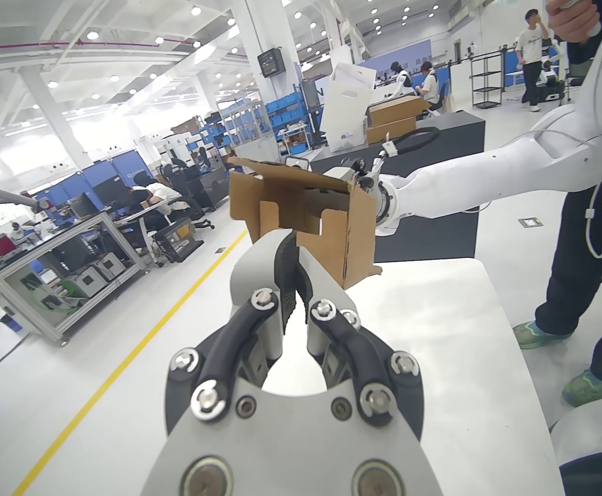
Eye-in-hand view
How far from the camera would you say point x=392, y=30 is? 601.4 centimeters
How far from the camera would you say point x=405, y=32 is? 594.9 centimeters
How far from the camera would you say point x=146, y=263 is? 301.1 centimeters
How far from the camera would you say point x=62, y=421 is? 132.9 centimeters
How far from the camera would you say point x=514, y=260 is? 131.8 centimeters
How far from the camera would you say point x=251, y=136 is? 557.2 centimeters
